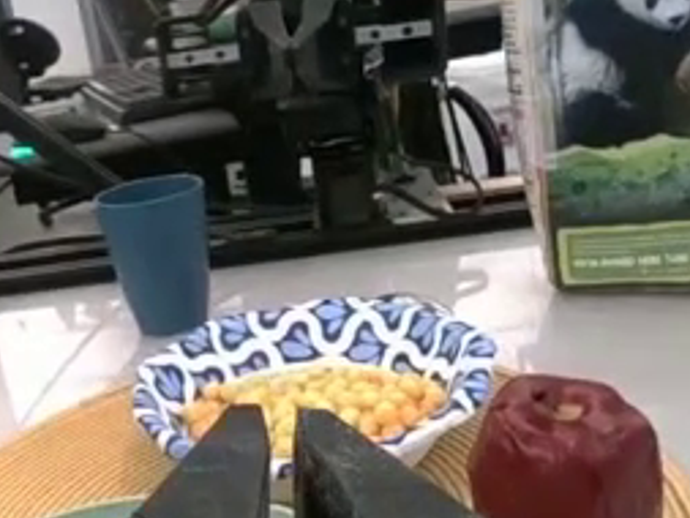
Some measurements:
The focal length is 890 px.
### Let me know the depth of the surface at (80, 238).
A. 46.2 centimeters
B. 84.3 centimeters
B.

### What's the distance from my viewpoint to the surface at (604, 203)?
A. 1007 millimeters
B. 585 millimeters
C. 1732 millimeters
B.

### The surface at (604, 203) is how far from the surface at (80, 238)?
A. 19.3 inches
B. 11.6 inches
A.

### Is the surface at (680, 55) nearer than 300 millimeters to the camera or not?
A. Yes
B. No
B.

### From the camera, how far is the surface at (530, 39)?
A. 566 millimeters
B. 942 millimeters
A.

